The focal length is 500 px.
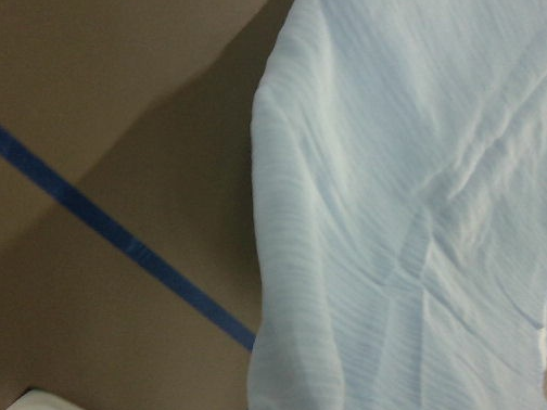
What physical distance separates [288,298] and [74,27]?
156mm

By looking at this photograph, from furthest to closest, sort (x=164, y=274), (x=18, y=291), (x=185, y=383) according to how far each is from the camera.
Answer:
(x=185, y=383) > (x=164, y=274) > (x=18, y=291)

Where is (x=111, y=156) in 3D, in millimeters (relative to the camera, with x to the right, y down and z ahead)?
(-80, -24, 251)

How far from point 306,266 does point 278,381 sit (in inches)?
1.80

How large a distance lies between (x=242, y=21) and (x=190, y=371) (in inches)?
7.84

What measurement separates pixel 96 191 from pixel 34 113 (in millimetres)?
45

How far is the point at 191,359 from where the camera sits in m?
0.298

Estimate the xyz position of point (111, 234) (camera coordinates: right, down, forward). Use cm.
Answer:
(-8.2, 1.5, 26.1)

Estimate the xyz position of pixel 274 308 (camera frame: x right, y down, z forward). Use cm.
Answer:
(0.0, 4.0, 19.8)

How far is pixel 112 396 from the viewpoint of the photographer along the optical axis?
28.2 cm

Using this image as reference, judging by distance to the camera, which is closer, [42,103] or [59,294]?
[42,103]

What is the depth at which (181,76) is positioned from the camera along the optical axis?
0.256 m

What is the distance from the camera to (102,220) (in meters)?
0.257

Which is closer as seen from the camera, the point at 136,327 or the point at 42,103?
the point at 42,103

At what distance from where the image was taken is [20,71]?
0.747ft

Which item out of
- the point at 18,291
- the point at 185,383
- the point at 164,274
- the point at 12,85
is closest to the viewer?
the point at 12,85

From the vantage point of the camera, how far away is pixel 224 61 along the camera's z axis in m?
0.262

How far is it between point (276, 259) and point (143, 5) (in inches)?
5.43

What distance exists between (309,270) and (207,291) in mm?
102

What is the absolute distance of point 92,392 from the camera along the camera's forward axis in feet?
0.908

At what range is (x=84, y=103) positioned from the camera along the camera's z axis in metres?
0.241

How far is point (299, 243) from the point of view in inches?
8.43

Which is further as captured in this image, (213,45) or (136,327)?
(136,327)
